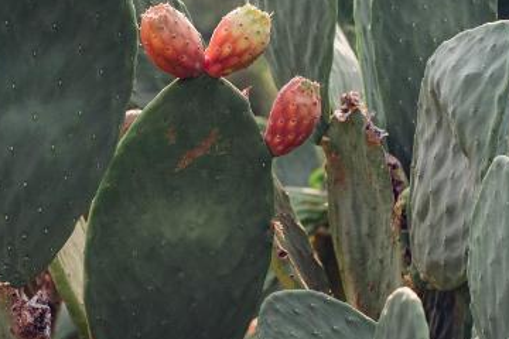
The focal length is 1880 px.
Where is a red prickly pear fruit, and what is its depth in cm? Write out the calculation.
Position in the image: (293, 116)
Edge pixels: (273, 154), (310, 81)
Size in the image = √((310 − 273)² + (154 − 81)²) = 82 px
Physical size ≈ 7.4 cm
Depth = focal length × physical size ÷ size in the image = 1880 × 7.4 ÷ 82 = 169.7 cm
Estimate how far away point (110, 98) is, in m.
1.597
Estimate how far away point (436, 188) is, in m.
1.770
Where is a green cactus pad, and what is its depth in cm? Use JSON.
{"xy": [34, 84], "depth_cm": 158.1}
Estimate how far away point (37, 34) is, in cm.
155.6
